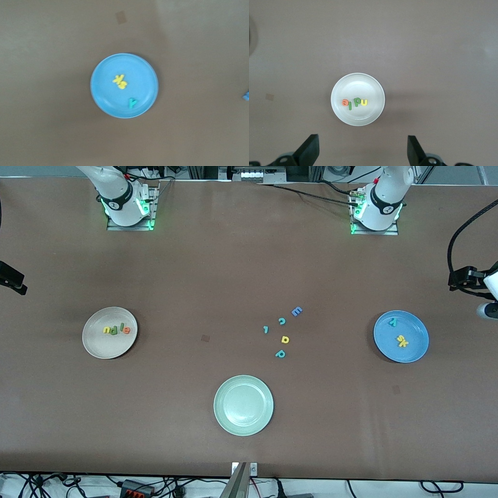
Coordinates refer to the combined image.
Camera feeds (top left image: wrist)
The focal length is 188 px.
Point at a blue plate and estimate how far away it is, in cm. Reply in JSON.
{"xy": [108, 71], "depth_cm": 55.7}
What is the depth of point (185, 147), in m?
0.64
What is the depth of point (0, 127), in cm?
66.0
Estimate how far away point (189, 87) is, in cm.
56.6
